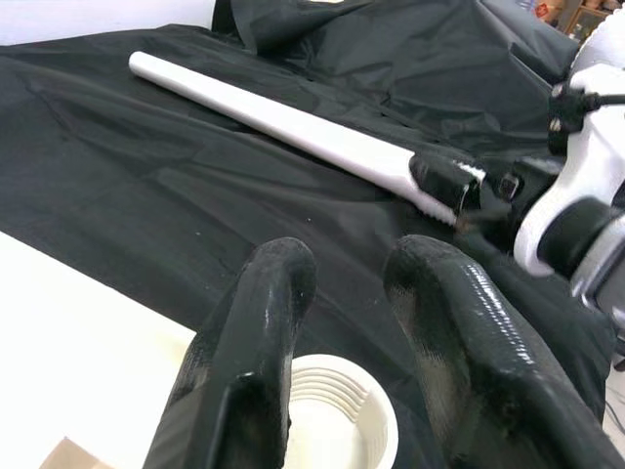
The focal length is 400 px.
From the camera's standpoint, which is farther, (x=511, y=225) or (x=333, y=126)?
(x=333, y=126)

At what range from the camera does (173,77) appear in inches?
16.19

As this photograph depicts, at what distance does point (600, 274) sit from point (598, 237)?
0.019m

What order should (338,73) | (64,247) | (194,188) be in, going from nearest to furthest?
(64,247)
(194,188)
(338,73)

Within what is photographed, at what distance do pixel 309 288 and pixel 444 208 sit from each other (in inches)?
9.27

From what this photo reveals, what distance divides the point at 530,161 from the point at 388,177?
0.119 meters

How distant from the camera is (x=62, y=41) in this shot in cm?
46.0

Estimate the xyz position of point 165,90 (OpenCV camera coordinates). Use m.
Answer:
(-0.162, -0.152, 0.425)

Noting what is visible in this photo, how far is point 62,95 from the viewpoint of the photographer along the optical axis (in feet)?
1.179

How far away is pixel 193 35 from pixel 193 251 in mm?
497

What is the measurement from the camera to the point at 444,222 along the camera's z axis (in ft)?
1.029

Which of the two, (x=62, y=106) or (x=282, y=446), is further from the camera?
(x=62, y=106)

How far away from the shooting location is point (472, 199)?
26.9 centimetres

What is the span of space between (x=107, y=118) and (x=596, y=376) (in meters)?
0.414

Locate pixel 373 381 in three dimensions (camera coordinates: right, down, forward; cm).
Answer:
(2.3, 6.0, 16.2)

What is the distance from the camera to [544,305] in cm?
26.6

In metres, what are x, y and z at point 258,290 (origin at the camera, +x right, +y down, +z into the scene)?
(-0.010, 0.010, 0.070)

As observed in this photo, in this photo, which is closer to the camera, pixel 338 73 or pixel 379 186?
pixel 379 186

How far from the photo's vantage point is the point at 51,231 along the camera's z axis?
23.1 centimetres

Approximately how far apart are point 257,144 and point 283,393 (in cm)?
32.3

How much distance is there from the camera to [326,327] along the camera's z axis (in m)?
0.217

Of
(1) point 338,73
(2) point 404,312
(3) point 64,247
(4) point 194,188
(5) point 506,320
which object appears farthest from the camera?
(1) point 338,73

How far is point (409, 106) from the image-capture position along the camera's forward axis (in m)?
0.622
